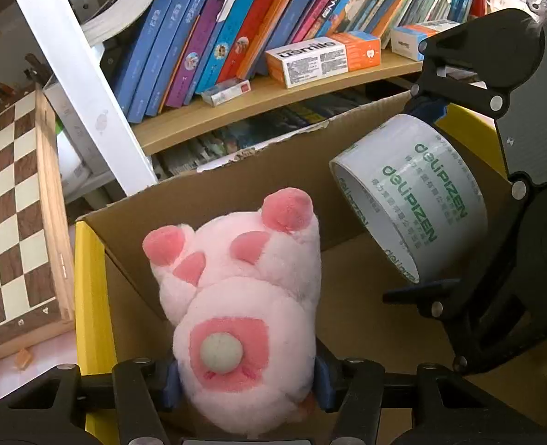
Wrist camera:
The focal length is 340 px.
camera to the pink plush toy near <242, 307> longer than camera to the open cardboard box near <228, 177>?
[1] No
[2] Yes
1

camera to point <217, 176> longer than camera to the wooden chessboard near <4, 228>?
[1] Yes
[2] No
2

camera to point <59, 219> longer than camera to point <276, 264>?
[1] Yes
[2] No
1

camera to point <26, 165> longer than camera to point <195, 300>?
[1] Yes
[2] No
1

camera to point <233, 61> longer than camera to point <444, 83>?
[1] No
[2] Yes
2

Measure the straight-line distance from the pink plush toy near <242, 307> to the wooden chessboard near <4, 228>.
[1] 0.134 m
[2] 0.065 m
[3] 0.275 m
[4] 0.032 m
3

